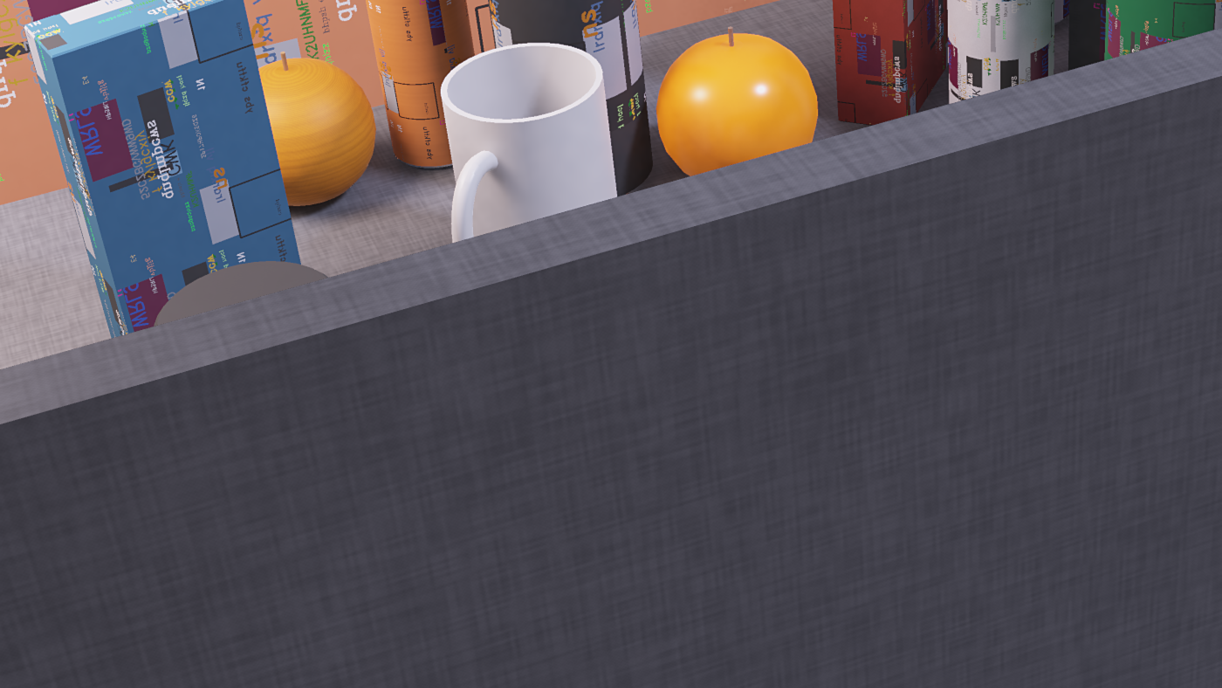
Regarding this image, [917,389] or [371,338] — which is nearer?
[371,338]

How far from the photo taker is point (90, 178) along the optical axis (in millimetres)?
1008

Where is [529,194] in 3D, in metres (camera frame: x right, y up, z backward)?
(-0.039, 0.071, -1.057)

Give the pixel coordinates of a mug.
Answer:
(526,150)

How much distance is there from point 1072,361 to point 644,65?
776 mm

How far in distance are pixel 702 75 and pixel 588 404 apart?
651mm

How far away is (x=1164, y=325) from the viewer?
55.2cm

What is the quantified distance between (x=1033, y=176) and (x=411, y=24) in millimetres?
699

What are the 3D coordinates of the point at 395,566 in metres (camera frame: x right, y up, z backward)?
(-0.049, -0.051, -0.508)

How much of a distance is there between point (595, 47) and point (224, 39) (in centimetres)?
20.6

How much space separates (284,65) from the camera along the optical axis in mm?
1175

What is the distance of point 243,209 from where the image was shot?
41.65 inches

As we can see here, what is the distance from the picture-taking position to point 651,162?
120.2 centimetres

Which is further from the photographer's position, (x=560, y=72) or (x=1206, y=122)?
(x=560, y=72)

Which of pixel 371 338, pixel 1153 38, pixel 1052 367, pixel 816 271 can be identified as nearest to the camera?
pixel 371 338

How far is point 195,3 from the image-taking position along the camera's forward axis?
3.280 feet

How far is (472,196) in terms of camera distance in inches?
40.69

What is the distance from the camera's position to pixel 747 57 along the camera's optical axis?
1.136 metres
